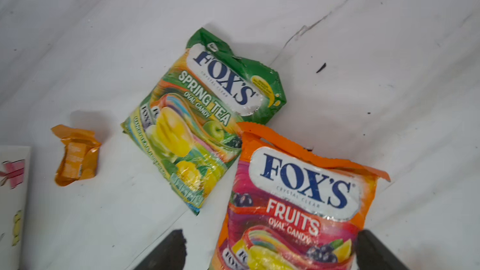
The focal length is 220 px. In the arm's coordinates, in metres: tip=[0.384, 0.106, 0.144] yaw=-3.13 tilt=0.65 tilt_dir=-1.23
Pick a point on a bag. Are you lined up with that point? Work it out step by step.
Bag: at (301, 199)
Spot straight below the gripper: (294, 204)
Offset right in the picture: about 0.006 m
Offset up in the picture: about 0.005 m
Picture right, in the arm's axes = (cos(yaw), sin(yaw)) = (cos(-3.13), sin(-3.13)) = (-1.000, -0.012)
Picture up, in the arm's axes = (-sin(yaw), cos(yaw)) = (0.012, -1.000)
Move = offset right * picture right + offset up * picture up = 0.006 * (-1.000, -0.012) + 0.005 * (0.012, -1.000) = (-0.006, -0.005) m
Goal = tip + move = (0.384, 0.106) + (-0.006, -0.005) = (0.378, 0.101) m
Distance to move = sqrt((-0.006)^2 + (-0.005)^2) = 0.008 m
Lined up (within 0.02 m)? 0.008 < 0.02, so yes
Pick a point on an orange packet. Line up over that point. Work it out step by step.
Orange packet: at (79, 161)
Spot straight below the gripper: (294, 204)
Offset right in the picture: about -0.267 m
Offset up in the picture: about 0.026 m
Picture right, in the arm's axes = (cos(yaw), sin(yaw)) = (cos(-3.13), sin(-3.13)) = (-1.000, -0.012)
Picture up, in the arm's axes = (-sin(yaw), cos(yaw)) = (0.012, -1.000)
Move = offset right * picture right + offset up * picture up = -0.267 * (-1.000, -0.012) + 0.026 * (0.012, -1.000) = (0.267, -0.023) m
Goal = tip + move = (0.384, 0.106) + (0.267, -0.023) = (0.651, 0.083) m
Distance to move = sqrt(0.267^2 + (-0.023)^2) = 0.268 m
Lined up before moving (within 0.02 m)? 0.268 >= 0.02, so no
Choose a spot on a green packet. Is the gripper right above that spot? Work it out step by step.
Green packet: at (217, 90)
Spot straight below the gripper: (294, 204)
Offset right in the picture: about -0.080 m
Offset up in the picture: about 0.097 m
Picture right, in the arm's axes = (cos(yaw), sin(yaw)) = (cos(-3.13), sin(-3.13)) = (-1.000, -0.012)
Picture up, in the arm's axes = (-sin(yaw), cos(yaw)) = (0.012, -1.000)
Move = offset right * picture right + offset up * picture up = -0.080 * (-1.000, -0.012) + 0.097 * (0.012, -1.000) = (0.081, -0.096) m
Goal = tip + move = (0.384, 0.106) + (0.081, -0.096) = (0.465, 0.010) m
Distance to move = sqrt(0.081^2 + (-0.096)^2) = 0.126 m
Lined up (within 0.02 m)? 0.126 >= 0.02, so no
